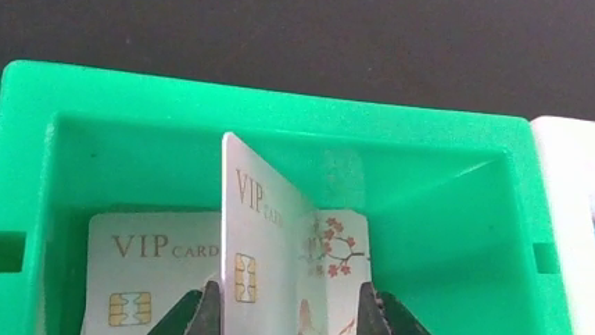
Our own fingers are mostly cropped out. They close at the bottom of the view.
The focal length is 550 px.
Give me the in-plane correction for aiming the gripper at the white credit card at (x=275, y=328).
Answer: 0.3 cm left, then 1.9 cm down
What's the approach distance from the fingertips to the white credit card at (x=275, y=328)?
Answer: 1.7 cm
